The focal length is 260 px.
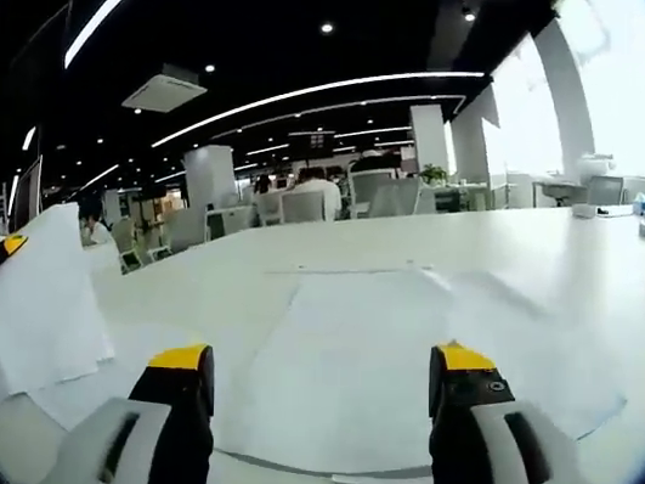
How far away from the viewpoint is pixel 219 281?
0.457 meters

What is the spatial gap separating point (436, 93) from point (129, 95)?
554.1 centimetres

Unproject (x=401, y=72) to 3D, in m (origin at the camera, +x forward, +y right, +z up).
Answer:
(3.296, 1.270, 2.698)

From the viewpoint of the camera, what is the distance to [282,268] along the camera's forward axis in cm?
50.0

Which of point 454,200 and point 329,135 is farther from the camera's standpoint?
point 454,200

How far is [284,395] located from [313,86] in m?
4.383

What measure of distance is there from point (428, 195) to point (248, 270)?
9.453ft

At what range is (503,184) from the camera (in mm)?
2117

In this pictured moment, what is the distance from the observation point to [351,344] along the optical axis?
0.227 meters

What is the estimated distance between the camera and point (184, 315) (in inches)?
12.49

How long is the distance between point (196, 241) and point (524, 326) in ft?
7.879

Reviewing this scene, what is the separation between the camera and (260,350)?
23.1cm

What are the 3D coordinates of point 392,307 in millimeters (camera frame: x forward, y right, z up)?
(287, 83, -77)

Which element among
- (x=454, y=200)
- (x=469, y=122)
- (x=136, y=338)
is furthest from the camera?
(x=469, y=122)

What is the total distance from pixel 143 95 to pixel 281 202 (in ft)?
8.139

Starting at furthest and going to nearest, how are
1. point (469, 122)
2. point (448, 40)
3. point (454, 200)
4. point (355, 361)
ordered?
point (469, 122) → point (454, 200) → point (448, 40) → point (355, 361)

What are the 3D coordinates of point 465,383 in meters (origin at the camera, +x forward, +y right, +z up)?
(0.075, 0.054, -0.054)

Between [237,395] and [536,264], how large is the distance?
442 millimetres

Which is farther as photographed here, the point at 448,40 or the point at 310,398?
the point at 448,40

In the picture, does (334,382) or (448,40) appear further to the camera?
(448,40)

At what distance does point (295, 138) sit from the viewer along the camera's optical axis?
2.818 m

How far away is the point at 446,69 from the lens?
3372 mm

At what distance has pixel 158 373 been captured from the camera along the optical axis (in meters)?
0.076
